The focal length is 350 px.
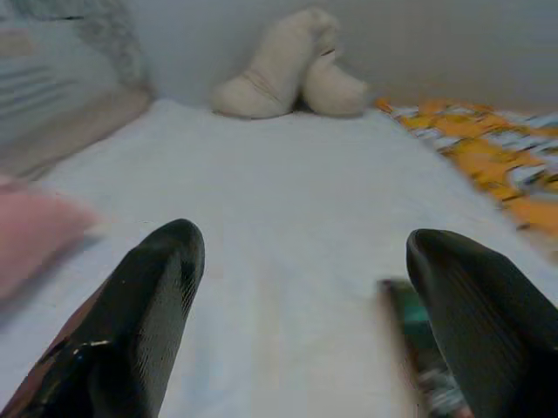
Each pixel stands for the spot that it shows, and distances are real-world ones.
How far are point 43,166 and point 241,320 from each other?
56.3 centimetres

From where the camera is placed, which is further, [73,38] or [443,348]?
[73,38]

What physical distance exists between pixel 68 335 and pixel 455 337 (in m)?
0.076

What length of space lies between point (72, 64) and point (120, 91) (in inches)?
7.03

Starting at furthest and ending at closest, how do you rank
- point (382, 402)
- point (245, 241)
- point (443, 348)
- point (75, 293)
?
point (245, 241)
point (75, 293)
point (382, 402)
point (443, 348)

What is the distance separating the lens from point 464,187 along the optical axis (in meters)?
0.620

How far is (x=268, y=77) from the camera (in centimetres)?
101.0

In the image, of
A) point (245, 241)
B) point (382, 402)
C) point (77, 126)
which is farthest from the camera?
point (77, 126)

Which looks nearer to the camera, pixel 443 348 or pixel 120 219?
pixel 443 348

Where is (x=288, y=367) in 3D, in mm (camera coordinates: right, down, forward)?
(8, 132, 293)

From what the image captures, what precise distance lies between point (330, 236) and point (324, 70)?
69.8cm

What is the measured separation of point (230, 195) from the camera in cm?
57.3

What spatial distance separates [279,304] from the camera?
0.356 m

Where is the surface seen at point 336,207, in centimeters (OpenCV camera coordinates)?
(8.8, 0.2, 54.6)

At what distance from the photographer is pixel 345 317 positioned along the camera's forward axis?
1.125ft

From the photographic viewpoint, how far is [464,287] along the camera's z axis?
73 mm

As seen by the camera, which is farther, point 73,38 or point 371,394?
point 73,38

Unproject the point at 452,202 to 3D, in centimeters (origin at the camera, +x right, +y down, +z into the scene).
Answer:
(27.7, -0.7, 56.7)

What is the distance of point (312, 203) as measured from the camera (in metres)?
0.557

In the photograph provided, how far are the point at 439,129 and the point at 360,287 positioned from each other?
0.705 meters

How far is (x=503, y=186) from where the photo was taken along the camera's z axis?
608 millimetres

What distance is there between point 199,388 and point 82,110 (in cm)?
80.9

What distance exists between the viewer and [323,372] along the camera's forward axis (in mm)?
290
